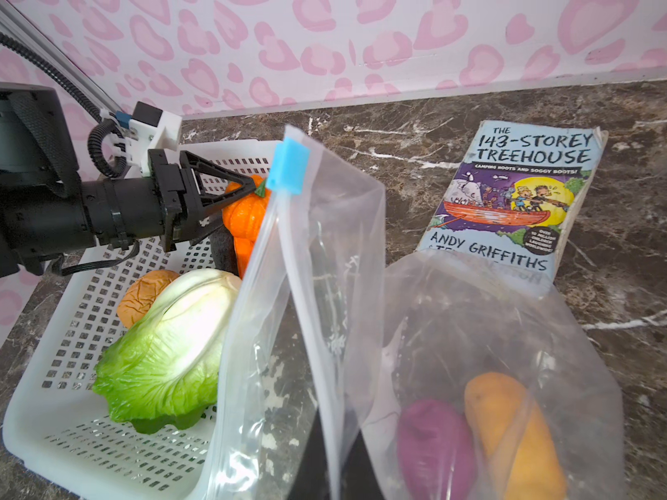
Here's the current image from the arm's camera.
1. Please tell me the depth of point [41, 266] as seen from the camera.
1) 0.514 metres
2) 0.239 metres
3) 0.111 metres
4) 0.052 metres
2
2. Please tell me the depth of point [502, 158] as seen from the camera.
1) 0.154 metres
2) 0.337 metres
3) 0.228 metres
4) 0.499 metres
2
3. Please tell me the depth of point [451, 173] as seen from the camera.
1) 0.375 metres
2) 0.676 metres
1
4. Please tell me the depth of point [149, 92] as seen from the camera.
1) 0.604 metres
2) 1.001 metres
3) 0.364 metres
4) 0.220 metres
1
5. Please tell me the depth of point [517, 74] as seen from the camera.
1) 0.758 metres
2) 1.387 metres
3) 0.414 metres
3
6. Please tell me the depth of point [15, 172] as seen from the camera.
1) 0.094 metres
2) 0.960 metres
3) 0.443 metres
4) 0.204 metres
4
